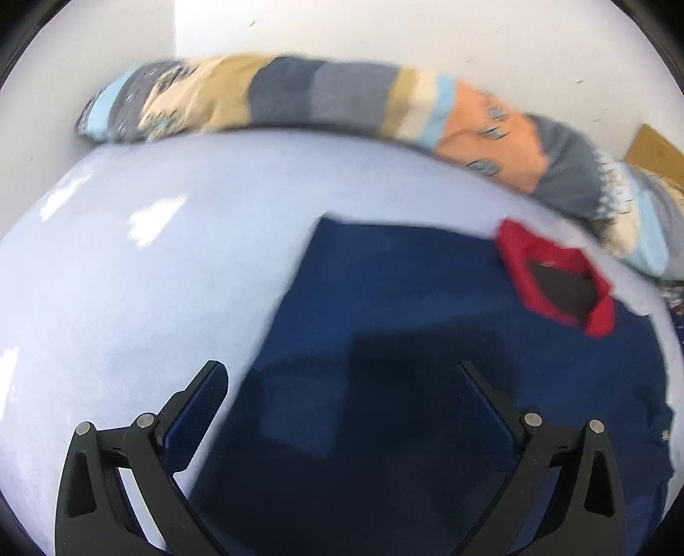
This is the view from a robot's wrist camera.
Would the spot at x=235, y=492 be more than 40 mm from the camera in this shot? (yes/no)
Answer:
Yes
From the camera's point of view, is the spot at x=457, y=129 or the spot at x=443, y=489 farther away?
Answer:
The spot at x=457, y=129
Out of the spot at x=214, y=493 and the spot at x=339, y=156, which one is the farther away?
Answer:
The spot at x=339, y=156
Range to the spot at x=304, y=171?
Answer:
292 mm
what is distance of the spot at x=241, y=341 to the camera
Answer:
155 mm
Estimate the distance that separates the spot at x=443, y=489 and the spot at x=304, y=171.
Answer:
324 mm
